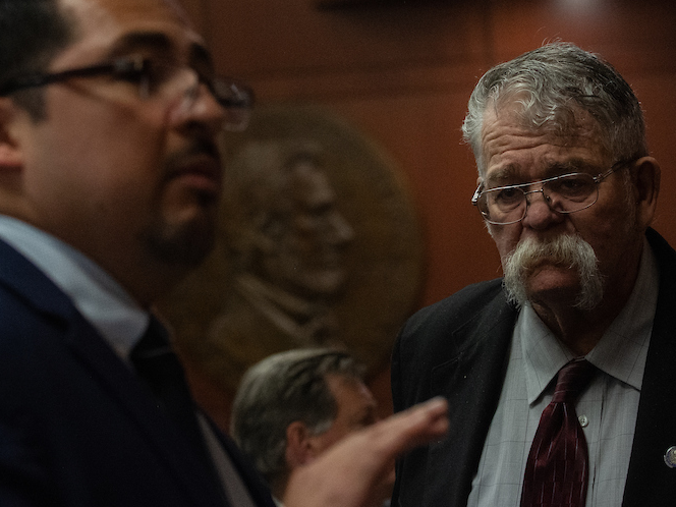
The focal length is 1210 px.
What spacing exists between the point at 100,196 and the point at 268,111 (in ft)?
15.2

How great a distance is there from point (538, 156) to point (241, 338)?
4.21 m

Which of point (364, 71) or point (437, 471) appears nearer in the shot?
point (437, 471)

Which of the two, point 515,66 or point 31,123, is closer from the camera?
point 31,123

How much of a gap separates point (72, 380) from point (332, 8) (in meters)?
4.87

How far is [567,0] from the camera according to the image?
5609 millimetres

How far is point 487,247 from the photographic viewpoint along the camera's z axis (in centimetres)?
259

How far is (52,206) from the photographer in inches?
59.6

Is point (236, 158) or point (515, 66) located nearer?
point (515, 66)

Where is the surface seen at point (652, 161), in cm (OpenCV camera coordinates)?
(56, -16, 212)

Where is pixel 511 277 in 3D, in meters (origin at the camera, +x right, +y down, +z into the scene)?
(0.30, 0.04, 2.07)

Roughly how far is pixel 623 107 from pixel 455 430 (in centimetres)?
64

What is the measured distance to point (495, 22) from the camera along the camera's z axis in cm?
573

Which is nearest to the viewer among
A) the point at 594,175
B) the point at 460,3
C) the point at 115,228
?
the point at 115,228

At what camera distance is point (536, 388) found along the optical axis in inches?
81.9

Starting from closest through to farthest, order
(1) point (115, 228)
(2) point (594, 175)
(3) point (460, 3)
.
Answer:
(1) point (115, 228), (2) point (594, 175), (3) point (460, 3)

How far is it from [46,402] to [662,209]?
14.9 feet

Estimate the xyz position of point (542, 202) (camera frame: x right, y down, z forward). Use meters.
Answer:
(0.35, -0.09, 2.03)

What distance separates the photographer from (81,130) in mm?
1515

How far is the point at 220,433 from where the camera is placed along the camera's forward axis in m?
1.65

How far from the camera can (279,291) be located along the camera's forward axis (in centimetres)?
603

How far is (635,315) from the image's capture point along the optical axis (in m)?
2.07

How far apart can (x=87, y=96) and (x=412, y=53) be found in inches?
177
